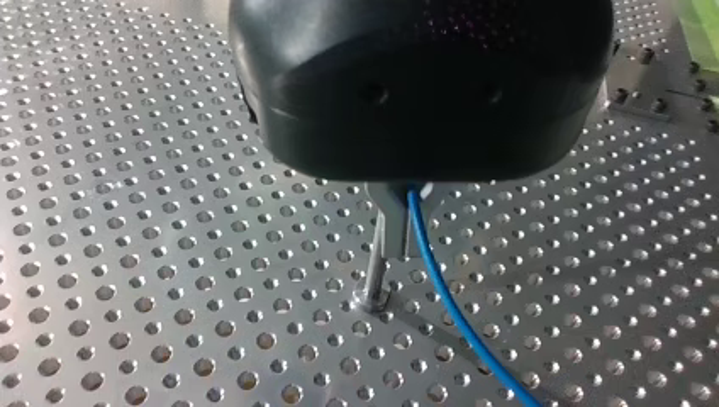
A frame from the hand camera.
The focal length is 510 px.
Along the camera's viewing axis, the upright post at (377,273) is 24.0 centimeters out.
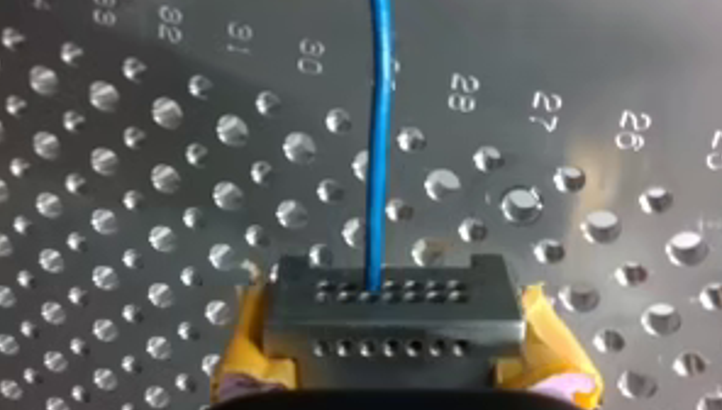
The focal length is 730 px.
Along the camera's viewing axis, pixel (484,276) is 12.3 centimeters out.
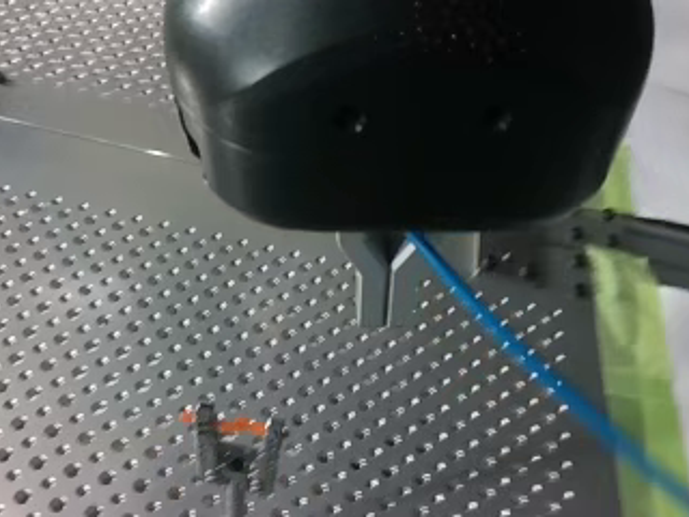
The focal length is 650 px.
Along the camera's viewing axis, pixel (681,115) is 67.0 centimeters out.
